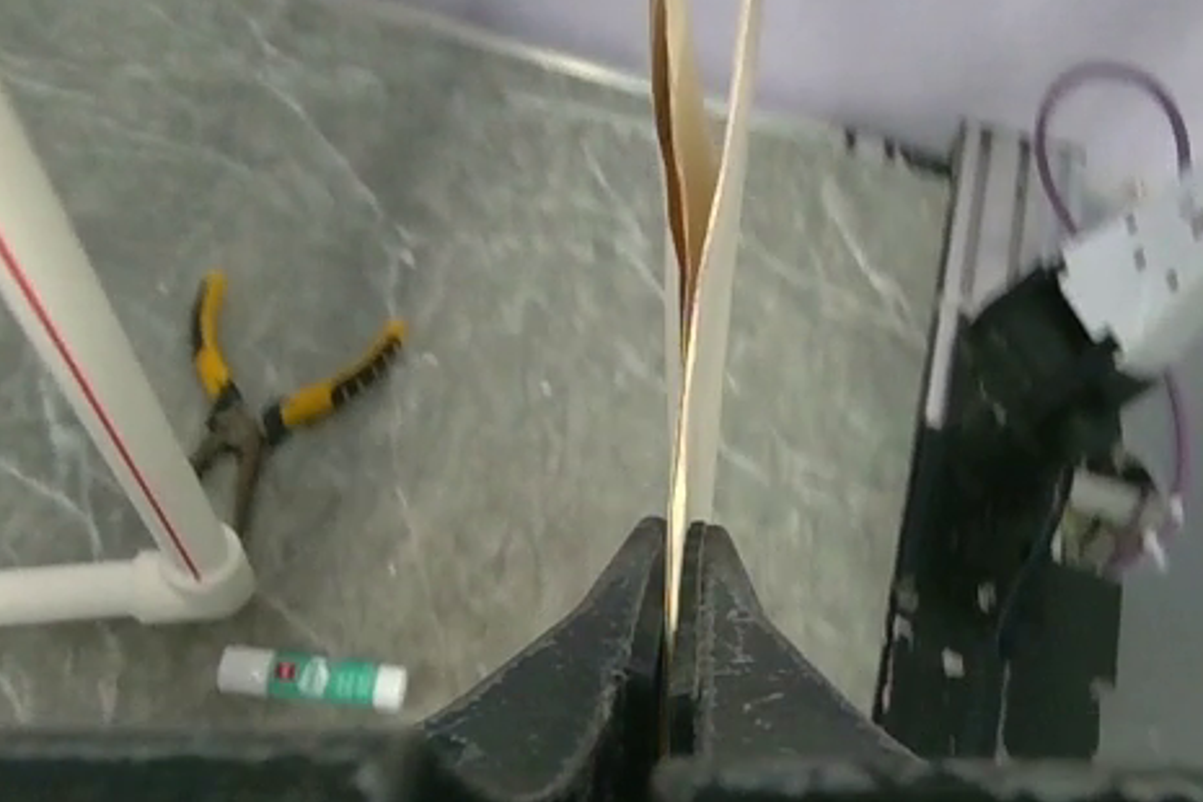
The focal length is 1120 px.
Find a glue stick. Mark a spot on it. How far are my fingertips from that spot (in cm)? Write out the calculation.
Where the fingertips would meet: pixel (685, 542), depth ~ 14.9 cm
Glue stick: pixel (257, 673), depth ~ 50.7 cm
Ahead = object depth - fingertip depth = 50.7 - 14.9 = 35.8 cm
Right of the fingertips ~ -21.0 cm
Down from the fingertips ~ 10.2 cm
Total distance = sqrt(ahead**2 + right**2 + down**2) = sqrt(35.8**2 + (-21.0)**2 + 10.2**2) = 42.7 cm
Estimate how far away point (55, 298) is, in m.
0.321
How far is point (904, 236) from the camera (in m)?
0.751
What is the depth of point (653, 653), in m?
0.098
